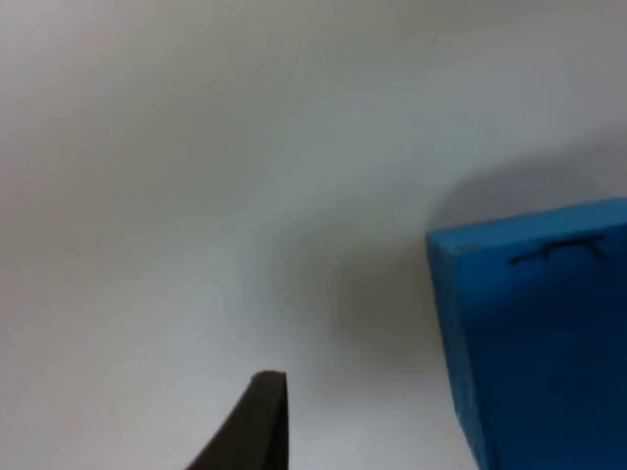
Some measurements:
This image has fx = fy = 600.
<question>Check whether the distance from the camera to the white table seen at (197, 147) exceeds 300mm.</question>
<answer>nope</answer>
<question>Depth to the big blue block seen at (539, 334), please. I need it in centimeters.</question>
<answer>11.3cm</answer>
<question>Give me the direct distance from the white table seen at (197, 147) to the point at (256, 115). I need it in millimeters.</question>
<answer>19mm</answer>
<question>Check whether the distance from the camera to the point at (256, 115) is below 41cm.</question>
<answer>yep</answer>
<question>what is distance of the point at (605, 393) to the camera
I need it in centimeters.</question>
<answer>11.3cm</answer>
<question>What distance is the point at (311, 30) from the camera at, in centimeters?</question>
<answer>16.1cm</answer>
